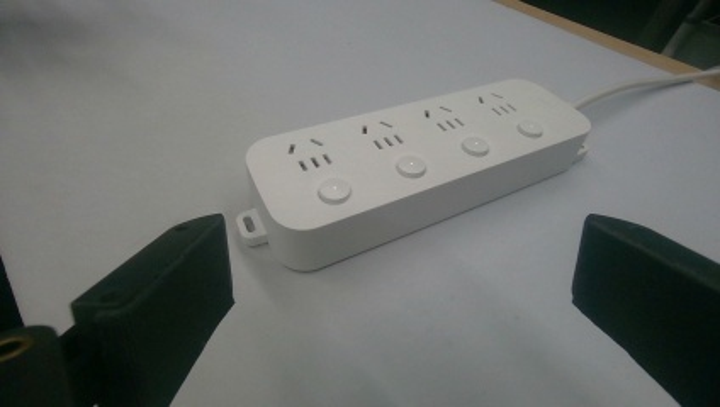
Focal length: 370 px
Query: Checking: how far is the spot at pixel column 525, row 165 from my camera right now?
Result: ~20.5 centimeters.
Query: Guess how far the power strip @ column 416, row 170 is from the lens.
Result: ~17.9 centimeters.
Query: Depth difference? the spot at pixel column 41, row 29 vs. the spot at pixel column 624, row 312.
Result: ~23.5 centimeters.
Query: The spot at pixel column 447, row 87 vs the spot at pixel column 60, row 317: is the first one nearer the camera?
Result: No.
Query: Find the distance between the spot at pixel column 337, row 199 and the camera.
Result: ~16.2 centimeters.
